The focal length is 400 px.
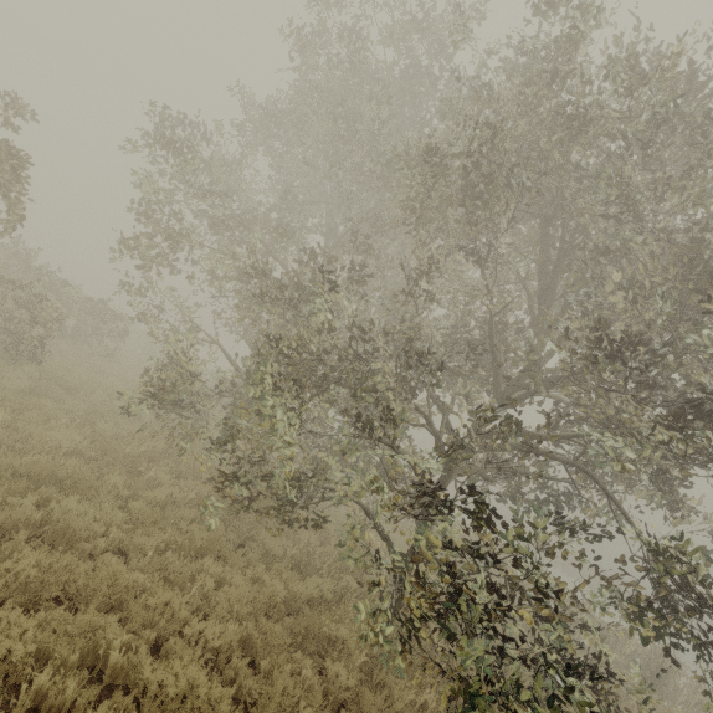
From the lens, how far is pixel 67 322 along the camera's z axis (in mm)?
22862

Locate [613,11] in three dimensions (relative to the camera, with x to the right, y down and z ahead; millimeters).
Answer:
(3945, -5305, 6205)

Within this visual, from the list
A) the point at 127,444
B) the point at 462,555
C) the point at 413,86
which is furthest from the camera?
the point at 413,86

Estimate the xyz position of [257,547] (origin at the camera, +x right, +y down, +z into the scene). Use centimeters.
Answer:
(-225, 434, 900)

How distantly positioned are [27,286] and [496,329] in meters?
13.9

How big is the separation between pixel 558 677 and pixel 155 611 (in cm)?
499

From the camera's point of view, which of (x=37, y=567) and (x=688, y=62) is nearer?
(x=37, y=567)

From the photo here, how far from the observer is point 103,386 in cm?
1368

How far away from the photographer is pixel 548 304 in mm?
8225

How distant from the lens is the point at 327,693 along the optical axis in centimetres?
601

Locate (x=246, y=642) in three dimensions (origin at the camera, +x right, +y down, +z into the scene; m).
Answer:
(-1.70, 4.42, 6.09)

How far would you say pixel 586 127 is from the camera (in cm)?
601

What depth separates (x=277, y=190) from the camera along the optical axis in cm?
1624

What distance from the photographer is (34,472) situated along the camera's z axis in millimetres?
6790

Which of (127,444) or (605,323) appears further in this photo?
(127,444)

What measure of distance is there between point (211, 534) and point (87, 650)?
11.4 feet

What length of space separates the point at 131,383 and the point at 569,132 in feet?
55.0

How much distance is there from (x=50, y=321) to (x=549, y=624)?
15.2 meters

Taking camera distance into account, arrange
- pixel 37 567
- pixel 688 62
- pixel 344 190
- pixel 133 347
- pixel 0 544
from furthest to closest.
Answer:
1. pixel 133 347
2. pixel 344 190
3. pixel 688 62
4. pixel 0 544
5. pixel 37 567

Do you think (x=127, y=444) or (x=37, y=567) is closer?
(x=37, y=567)

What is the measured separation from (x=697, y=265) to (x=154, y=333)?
1324 cm

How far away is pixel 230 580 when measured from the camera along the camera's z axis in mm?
7114
